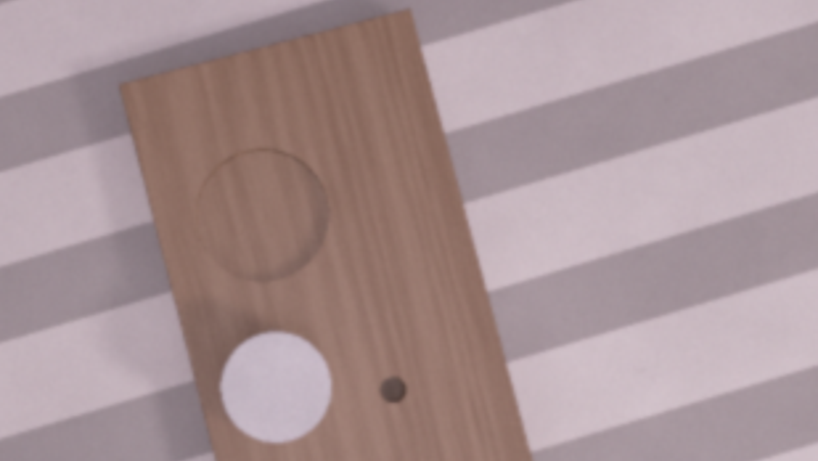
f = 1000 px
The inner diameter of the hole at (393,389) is 8 millimetres.
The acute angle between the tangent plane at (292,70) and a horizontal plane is 0 deg.
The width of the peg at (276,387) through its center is 32 millimetres.
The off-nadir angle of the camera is 9 deg.
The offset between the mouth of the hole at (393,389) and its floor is 12 millimetres.
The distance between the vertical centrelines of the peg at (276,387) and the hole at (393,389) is 35 millimetres.
